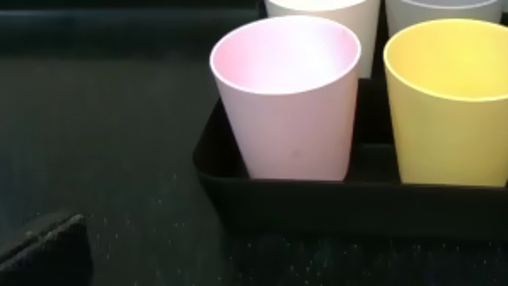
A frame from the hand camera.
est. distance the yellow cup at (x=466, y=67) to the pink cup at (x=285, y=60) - 96 millimetres.
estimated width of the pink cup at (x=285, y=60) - 65 millimetres.
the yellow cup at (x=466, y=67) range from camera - 293 millimetres.
